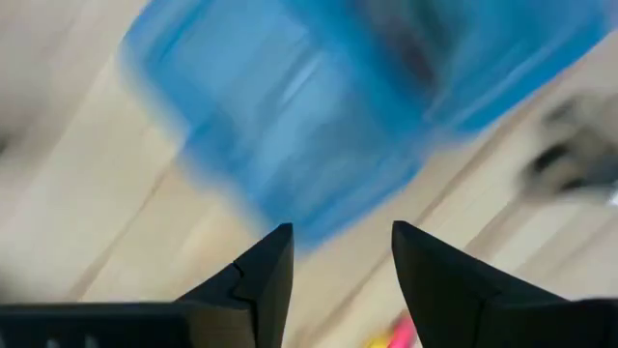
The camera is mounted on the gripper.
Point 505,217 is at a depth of 25.6 centimetres.
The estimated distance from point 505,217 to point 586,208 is 6.3 centimetres.
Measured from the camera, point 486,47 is 23.2 centimetres away.
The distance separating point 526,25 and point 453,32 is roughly 5.4 centimetres.
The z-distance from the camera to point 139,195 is 27.5 centimetres.
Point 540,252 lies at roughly 25.9 centimetres from the camera.
